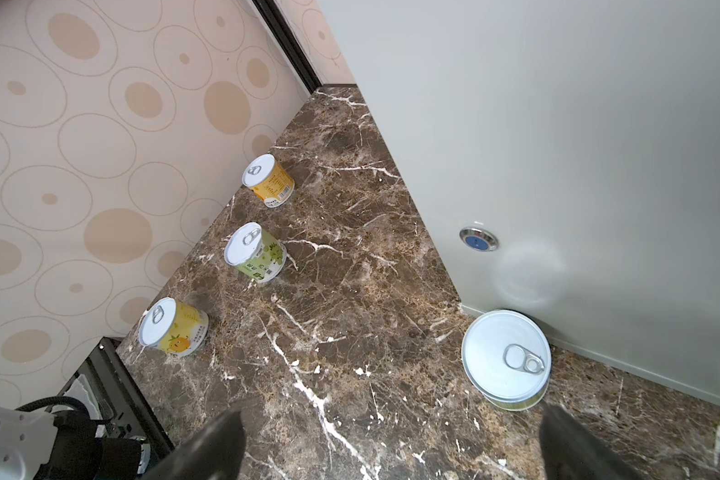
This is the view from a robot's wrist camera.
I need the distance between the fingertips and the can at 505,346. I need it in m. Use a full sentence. The distance from the fingertips to the can at 505,346 is 0.212 m.
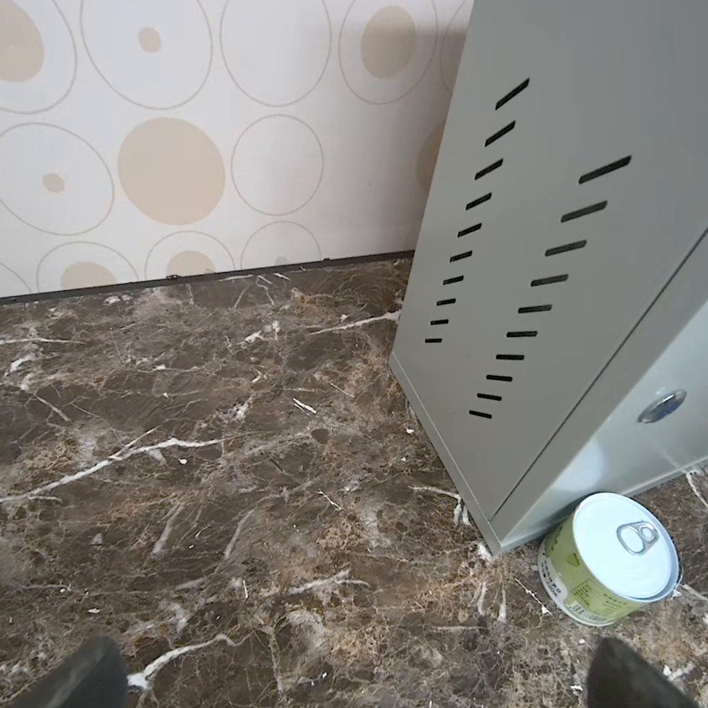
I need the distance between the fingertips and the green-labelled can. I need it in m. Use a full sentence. The distance from the fingertips to the green-labelled can is 0.298 m.
